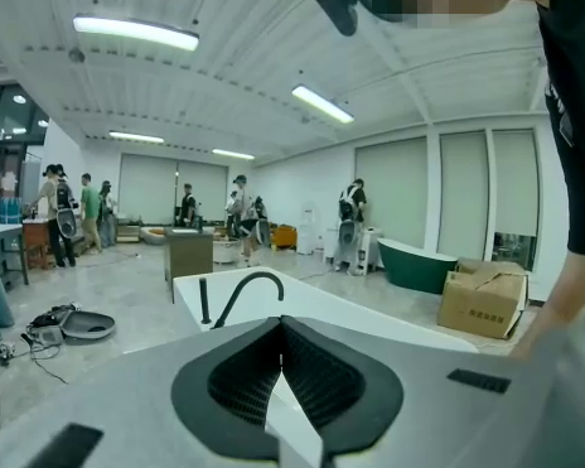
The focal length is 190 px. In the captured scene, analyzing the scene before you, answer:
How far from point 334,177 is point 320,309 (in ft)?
12.10

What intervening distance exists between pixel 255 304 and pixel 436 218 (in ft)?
10.30

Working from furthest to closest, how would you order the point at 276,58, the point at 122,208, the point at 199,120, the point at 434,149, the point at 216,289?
the point at 122,208 > the point at 199,120 > the point at 434,149 > the point at 276,58 > the point at 216,289

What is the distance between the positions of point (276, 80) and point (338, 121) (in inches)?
62.37

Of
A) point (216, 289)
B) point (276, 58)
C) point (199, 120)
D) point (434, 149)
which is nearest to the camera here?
point (216, 289)

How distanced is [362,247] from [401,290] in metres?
0.98

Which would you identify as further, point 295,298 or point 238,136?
point 238,136

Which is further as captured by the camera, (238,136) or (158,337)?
(238,136)

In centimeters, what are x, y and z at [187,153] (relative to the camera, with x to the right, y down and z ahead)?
(-326.6, -252.7, 510.5)

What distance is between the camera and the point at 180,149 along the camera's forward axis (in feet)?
16.25

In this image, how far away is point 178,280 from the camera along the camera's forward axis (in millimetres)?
1060

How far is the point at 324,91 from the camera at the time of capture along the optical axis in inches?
93.69

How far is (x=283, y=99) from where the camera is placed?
2633 mm

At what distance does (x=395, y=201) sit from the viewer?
3.37 metres

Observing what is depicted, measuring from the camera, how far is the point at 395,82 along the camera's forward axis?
6.421 ft

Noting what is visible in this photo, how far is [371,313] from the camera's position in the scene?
88.5cm

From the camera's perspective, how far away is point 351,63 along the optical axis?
1755 millimetres

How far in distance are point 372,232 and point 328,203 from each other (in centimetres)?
147.5

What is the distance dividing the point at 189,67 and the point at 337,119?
262.4cm

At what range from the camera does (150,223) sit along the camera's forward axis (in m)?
4.84

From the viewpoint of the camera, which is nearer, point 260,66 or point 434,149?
point 260,66

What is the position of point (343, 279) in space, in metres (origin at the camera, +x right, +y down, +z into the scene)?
(0.824, 0.731, 3.013)

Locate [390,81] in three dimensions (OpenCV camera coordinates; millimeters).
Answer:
(1336, -1972, 1953)
